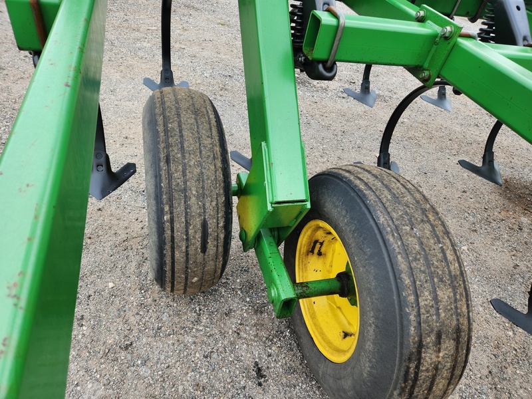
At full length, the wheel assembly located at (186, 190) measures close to 2.2ft.
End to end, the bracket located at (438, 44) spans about 0.8ft.
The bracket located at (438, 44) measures 0.5ft across.
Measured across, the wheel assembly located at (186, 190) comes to 0.9ft.
